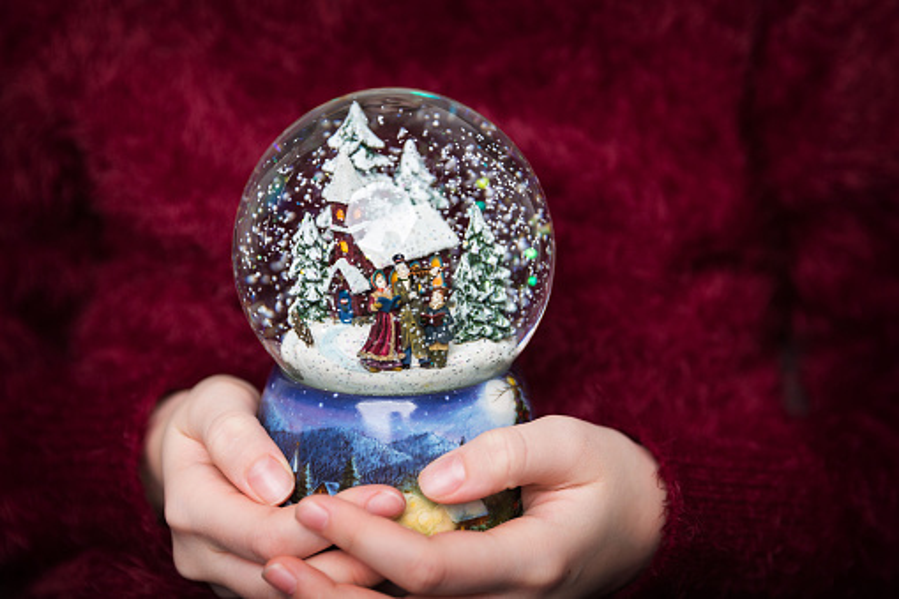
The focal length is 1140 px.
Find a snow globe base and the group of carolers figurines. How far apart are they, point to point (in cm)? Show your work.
Snow globe base: pixel (391, 442), depth: about 35.1 cm
Group of carolers figurines: pixel (408, 318), depth: about 35.1 cm
Gap across the image: about 3.9 cm
Depth gap = 35.1 - 35.1 = 0.0 cm
Distance = sqrt(gap across the image^2 + depth gap^2) = sqrt(3.9^2 + 0.0^2) = 3.9 cm
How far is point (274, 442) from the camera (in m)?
0.366
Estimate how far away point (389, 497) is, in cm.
34.0
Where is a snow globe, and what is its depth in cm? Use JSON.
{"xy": [392, 290], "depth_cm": 34.9}
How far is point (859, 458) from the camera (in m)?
0.453
